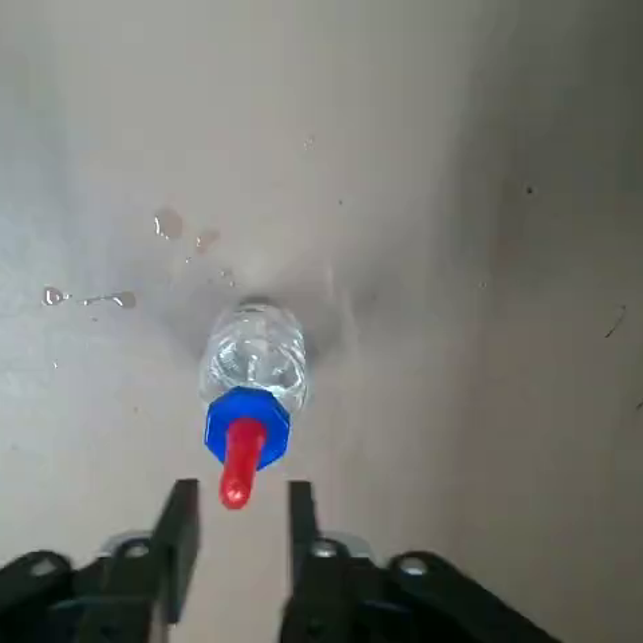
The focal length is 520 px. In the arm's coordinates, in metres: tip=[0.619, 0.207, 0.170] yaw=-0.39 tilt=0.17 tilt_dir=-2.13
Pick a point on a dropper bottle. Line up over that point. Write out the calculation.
Dropper bottle: at (252, 369)
Going straight down, the gripper lands at: (253, 449)
Gap right in the picture ≈ -0.004 m
Gap up in the picture ≈ 0.011 m
Picture right, in the arm's axes = (cos(yaw), sin(yaw)) = (cos(-0.39), sin(-0.39)) = (0.925, -0.380)
Picture up, in the arm's axes = (-sin(yaw), cos(yaw)) = (0.380, 0.925)
Move = gap right × picture right + gap up × picture up = -0.004 × (0.925, -0.380) + 0.011 × (0.380, 0.925) = (0.000, 0.012) m
Goal = tip + move = (0.619, 0.207) + (0.000, 0.012) = (0.619, 0.219) m
Length of the move = √(0.000² + 0.012²) = 0.012 m
Lined up already (within 0.02 m)? 0.012 < 0.02, so yes
